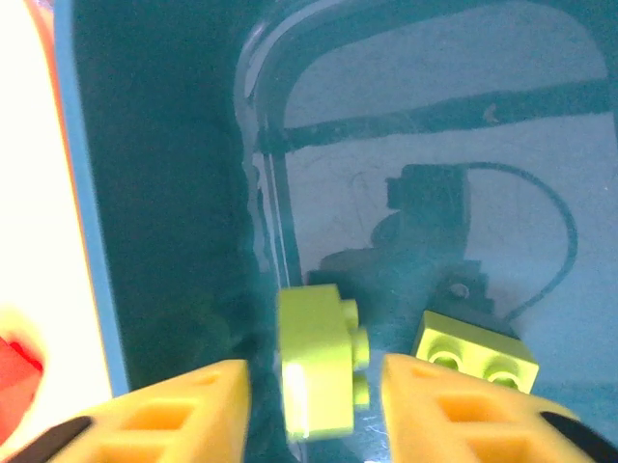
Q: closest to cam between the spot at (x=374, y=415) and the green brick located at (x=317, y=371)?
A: Should be the green brick located at (x=317, y=371).
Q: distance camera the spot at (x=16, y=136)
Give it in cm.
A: 16.7 cm, roughly.
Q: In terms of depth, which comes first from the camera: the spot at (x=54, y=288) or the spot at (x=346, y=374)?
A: The spot at (x=346, y=374) sits closer.
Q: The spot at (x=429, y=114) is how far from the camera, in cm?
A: 12.3 cm or so.
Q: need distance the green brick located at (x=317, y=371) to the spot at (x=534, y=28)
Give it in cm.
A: The distance is about 11.9 cm.
